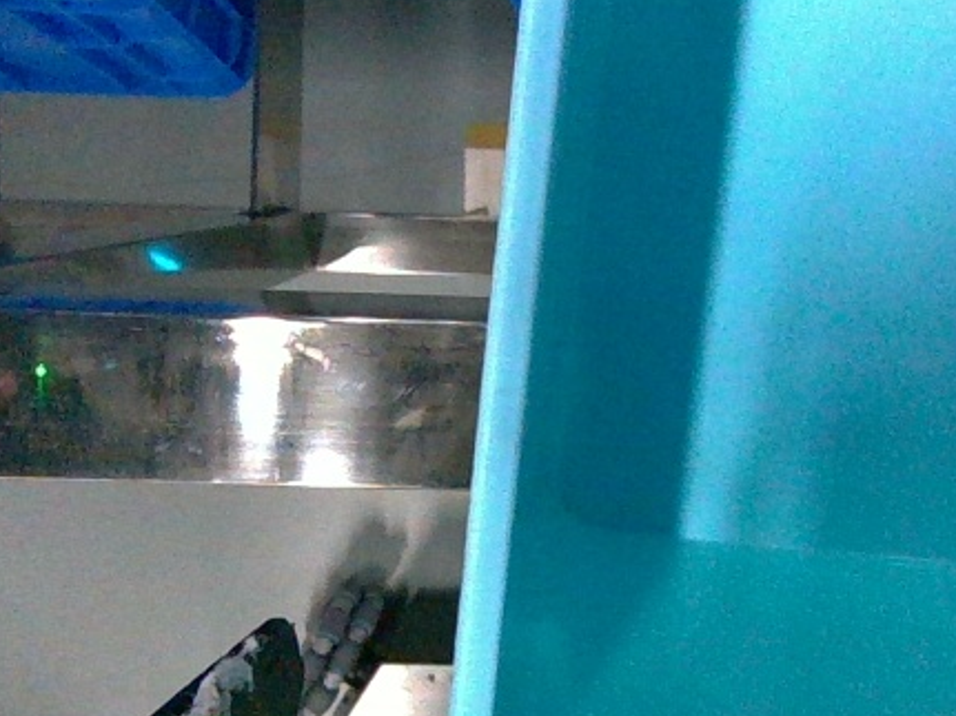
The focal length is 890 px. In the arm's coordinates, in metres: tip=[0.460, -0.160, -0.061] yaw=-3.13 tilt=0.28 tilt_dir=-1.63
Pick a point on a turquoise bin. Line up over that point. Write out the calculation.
Turquoise bin: pixel (888, 338)
Spot straight below the gripper: (629, 435)
Error right in the picture ≈ 0.058 m
Error up in the picture ≈ 0.018 m
Picture right, in the arm's axes = (cos(yaw), sin(yaw)) = (cos(-3.13), sin(-3.13)) = (-1.000, -0.012)
Picture up, in the arm's axes = (-sin(yaw), cos(yaw)) = (0.012, -1.000)
Move = error right × picture right + error up × picture up = 0.058 × (-1.000, -0.012) + 0.018 × (0.012, -1.000) = (-0.058, -0.019) m
Goal = tip + move = (0.460, -0.160) + (-0.058, -0.019) = (0.402, -0.179) m
Length of the move = √((-0.058)² + (-0.019)²) = 0.061 m
Lined up already (within 0.02 m)? 0.061 ≥ 0.02, so no
